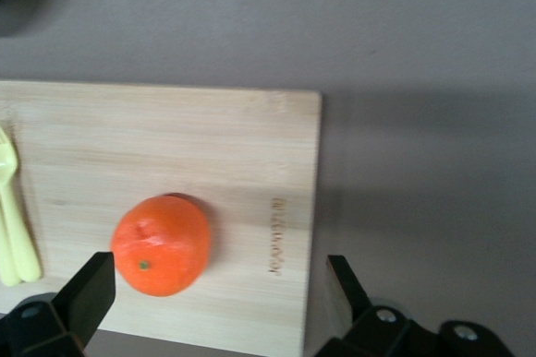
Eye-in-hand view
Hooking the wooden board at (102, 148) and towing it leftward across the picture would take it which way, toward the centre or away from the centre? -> away from the centre
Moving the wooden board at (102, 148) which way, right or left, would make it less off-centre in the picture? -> right
